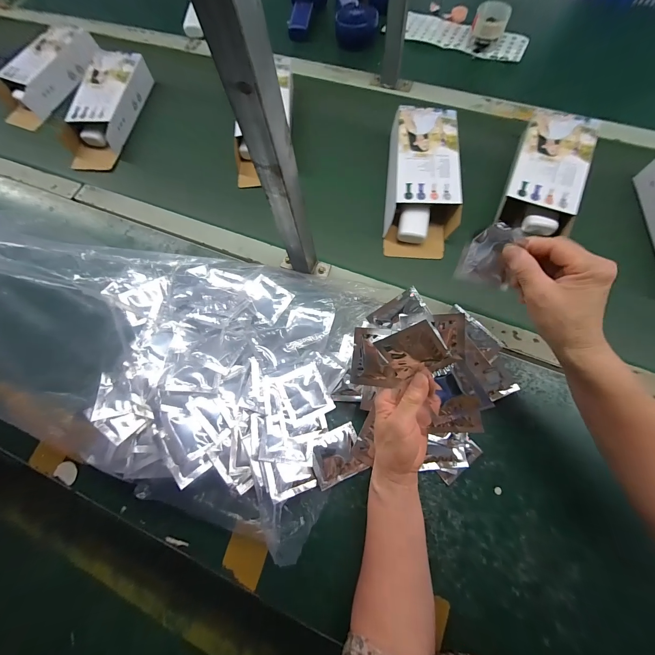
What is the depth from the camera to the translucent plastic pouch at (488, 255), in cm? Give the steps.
Edge pixels: (499, 222), (479, 283)
Actual size across the line of sight ≈ 7.6 cm
Apparent size = √((499 - 479)² + (283 - 222)²) = 64 px
Focal length ≈ 290 px
Distance = focal length × actual size / apparent size = 290 × 7.6 / 64 = 34.4 cm
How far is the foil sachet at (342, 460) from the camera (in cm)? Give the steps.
Edge pixels: (312, 457), (357, 436)
Actual size across the line of sight ≈ 6.7 cm
Apparent size = √((357 - 312)² + (457 - 436)²) = 50 px
Distance = focal length × actual size / apparent size = 290 × 6.7 / 50 = 38.9 cm
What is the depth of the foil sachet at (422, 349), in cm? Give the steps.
Edge pixels: (373, 342), (461, 359)
Actual size across the line of sight ≈ 9.7 cm
Apparent size = √((461 - 373)² + (359 - 342)²) = 90 px
Distance = focal length × actual size / apparent size = 290 × 9.7 / 90 = 31.3 cm
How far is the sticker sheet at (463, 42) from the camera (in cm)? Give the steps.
Edge pixels: (405, 26), (525, 51)
Actual size across the line of sight ≈ 26.7 cm
Apparent size = √((525 - 405)² + (51 - 26)²) = 123 px
Distance = focal length × actual size / apparent size = 290 × 26.7 / 123 = 63.0 cm
